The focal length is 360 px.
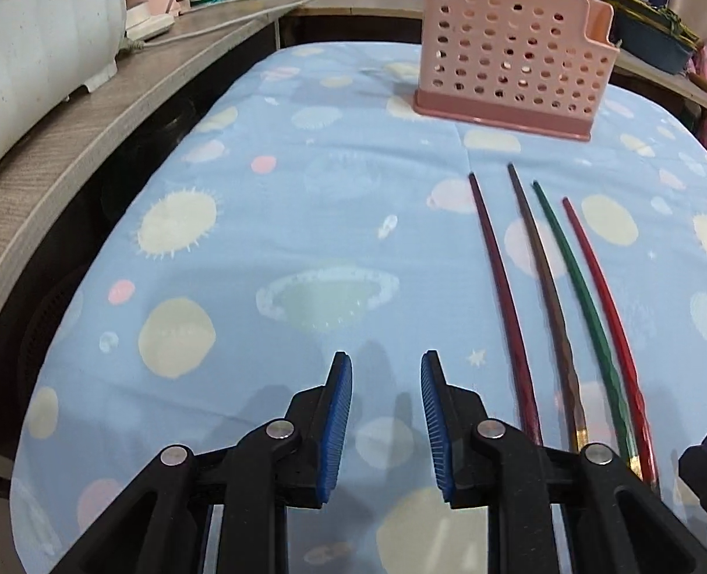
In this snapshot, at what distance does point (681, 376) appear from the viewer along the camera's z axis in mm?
141

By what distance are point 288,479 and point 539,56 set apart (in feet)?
1.087

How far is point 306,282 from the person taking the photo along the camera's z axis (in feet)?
0.637

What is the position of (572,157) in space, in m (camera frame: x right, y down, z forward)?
(0.193, -0.114, 0.259)

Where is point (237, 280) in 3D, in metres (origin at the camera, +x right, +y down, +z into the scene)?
(-0.066, -0.003, 0.196)

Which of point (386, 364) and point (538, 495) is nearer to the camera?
point (538, 495)

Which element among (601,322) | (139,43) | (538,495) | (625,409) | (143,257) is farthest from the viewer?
(139,43)

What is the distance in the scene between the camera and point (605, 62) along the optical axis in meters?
0.215

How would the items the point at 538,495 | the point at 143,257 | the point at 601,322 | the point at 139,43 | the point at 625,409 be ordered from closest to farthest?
the point at 538,495, the point at 625,409, the point at 601,322, the point at 143,257, the point at 139,43

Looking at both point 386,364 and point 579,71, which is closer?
point 386,364

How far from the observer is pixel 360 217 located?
0.220 m

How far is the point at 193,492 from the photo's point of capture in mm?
66

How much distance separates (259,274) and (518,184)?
18.8 cm

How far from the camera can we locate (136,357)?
0.168 metres

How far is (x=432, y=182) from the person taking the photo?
0.783 feet

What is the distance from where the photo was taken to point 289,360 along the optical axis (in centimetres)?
16.8

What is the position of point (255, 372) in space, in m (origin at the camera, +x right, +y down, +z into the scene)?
(-0.048, 0.041, 0.165)

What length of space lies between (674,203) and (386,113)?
291mm

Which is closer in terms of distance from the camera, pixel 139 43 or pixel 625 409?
pixel 625 409

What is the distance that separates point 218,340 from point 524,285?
16.9 centimetres

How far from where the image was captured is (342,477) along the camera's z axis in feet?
0.446

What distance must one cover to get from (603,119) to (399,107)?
0.259m

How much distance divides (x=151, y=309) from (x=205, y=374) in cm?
5.8
